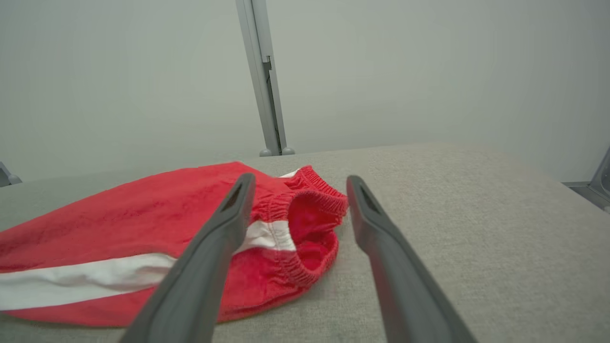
Please report the distance between the lens and the spot at pixel (204,112).
Answer:
64.8 cm
Under 23 cm from the camera, the spot at pixel (152,41)? Yes or no?
Answer:
no
is the camera less than 30 cm away from the spot at pixel (334,324)
Yes or no?
Answer:
yes
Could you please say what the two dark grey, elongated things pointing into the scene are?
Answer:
The gripper's fingers
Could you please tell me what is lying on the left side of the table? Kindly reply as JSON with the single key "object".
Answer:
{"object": "garment"}
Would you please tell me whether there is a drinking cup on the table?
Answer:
No, there isn't.
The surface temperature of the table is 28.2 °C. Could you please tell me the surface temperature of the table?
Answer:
28.2 °C
